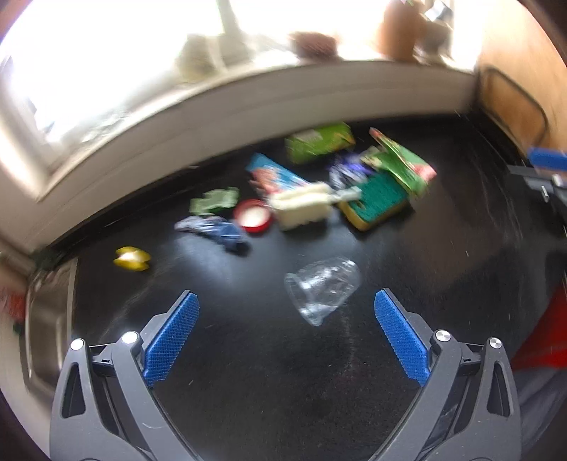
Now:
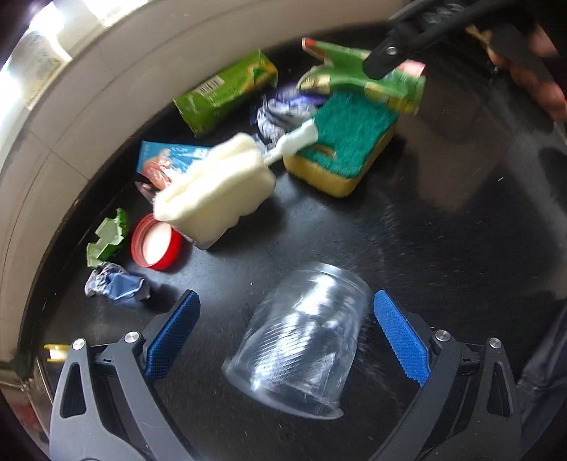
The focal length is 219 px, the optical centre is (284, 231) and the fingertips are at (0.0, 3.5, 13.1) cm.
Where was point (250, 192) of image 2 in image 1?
[318, 212]
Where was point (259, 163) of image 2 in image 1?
[327, 200]
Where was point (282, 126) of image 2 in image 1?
[345, 182]
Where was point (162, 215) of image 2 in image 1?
[276, 205]
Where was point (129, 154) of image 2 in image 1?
[244, 154]
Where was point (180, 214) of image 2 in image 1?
[285, 208]
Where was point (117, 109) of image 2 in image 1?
[248, 124]
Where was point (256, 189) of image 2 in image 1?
[321, 212]
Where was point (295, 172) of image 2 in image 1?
[342, 210]
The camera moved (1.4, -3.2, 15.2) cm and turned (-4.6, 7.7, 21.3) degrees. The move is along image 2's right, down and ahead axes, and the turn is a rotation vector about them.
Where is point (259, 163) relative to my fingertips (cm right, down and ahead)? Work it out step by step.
Same point in image 1: (327, 200)
Lens distortion: too large to triangulate
Depth by eye: about 13.2 cm
Right of the camera: about -1.6 cm
Down from the camera: about -4.3 cm
Offset = (right, down, depth) - fingertips = (-1.6, -4.3, 13.2) - (0.0, 3.5, 13.1) = (-1.6, -7.8, 0.1) cm
Would the fingertips close on that exact spot? no
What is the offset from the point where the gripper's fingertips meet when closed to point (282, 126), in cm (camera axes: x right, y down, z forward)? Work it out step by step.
Same point in image 1: (345, 182)
Lens distortion: too large to triangulate
Depth by eye: about 17.0 cm
Right of the camera: about -0.2 cm
Down from the camera: about -8.9 cm
Offset = (right, down, depth) - fingertips = (-0.2, -8.9, 17.0) - (0.0, 3.5, 13.1) = (-0.2, -12.4, 3.9) cm
Would the fingertips close on that exact spot? no
